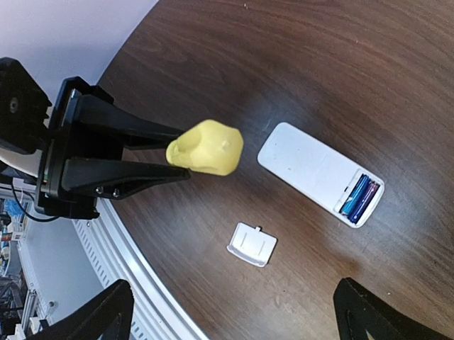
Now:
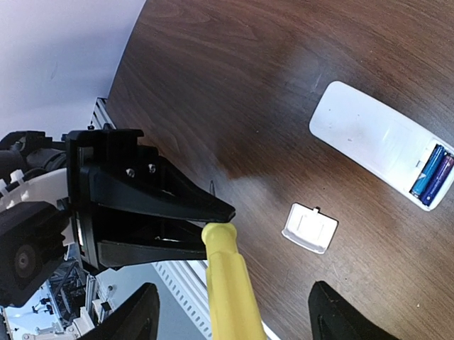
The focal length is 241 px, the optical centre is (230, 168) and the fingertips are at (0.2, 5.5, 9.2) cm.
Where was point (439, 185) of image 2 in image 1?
[364, 206]
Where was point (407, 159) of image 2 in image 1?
[337, 185]
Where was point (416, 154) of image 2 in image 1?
[345, 181]
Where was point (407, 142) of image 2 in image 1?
[337, 172]
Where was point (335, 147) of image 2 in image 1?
[278, 175]
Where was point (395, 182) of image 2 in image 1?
[326, 203]
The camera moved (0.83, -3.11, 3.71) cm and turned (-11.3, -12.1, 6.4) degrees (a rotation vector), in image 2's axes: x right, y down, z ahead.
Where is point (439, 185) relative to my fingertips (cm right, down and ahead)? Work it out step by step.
Match in image 1: (364, 206)
Lens distortion: large, but it mostly cancels out here
Corrected for the turn = (364, 206) rotated by (11.3, 12.1, -6.4) degrees = (441, 140)
Parallax in y = 140 - 185 = -45 px
Pixels from centre = 140 - 168 = -28 px
Depth = (focal length · move down - pixels from centre · move ahead) / parallax = (241 · (-3.11) - (-28) · 3.71) / (-45) = (-749.51 - (-103.88)) / (-45) = -645.63 / (-45) = 14.3 cm
Right of the camera ≈ 16.9 cm
Down from the camera ≈ 1.4 cm
From the fingertips = (right, down, depth) - fingertips = (16.9, 1.4, 14.3) - (0.2, 5.5, 9.2) = (16.7, -4.1, 5.1) cm
Would closing now pinch that exact spot? no
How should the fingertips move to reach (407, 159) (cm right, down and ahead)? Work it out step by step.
Match in image 1: (337, 185)
Lens distortion: large, but it mostly cancels out here
Corrected for the turn = (337, 185) rotated by (11.3, 12.1, -6.4) degrees = (406, 119)
Parallax in y = 119 - 159 = -40 px
Pixels from centre = 119 - 168 = -49 px
Depth = (focal length · move down - pixels from centre · move ahead) / parallax = (241 · (-3.11) - (-49) · 3.71) / (-40) = (-749.51 - (-181.79)) / (-40) = -567.72 / (-40) = 14.2 cm
Right of the camera ≈ 12.8 cm
Down from the camera ≈ -0.7 cm
From the fingertips = (right, down, depth) - fingertips = (12.8, -0.7, 14.2) - (0.2, 5.5, 9.2) = (12.6, -6.2, 5.0) cm
Would closing now pinch that exact spot? no
